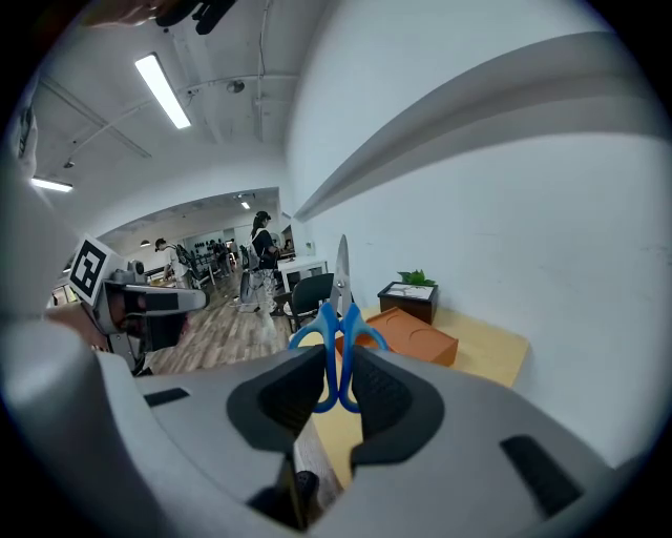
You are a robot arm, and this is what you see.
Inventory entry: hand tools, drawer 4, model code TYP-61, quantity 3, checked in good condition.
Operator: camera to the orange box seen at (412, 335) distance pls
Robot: Around 0.41 metres.
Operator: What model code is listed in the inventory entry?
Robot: TYP-61
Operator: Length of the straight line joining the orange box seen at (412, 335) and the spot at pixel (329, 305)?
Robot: Roughly 0.39 metres in a straight line.
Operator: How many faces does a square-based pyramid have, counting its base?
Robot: A square-based pyramid has five faces, counting its base.
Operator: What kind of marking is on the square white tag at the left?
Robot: A black-and-white blocky square code
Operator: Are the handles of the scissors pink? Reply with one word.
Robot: No
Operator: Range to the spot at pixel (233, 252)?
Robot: That's 4.12 metres.
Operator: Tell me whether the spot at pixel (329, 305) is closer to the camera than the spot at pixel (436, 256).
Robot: yes
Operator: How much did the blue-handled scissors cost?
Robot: The photo doesn't show what the scissors cost.
